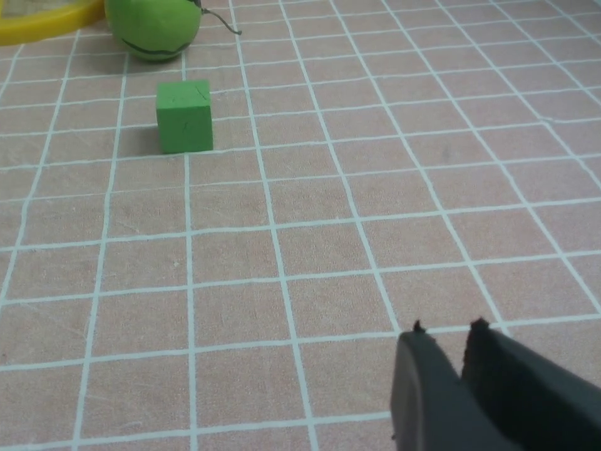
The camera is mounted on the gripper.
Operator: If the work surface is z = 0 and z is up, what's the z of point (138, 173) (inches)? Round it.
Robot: 0
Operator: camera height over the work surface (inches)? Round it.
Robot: 9
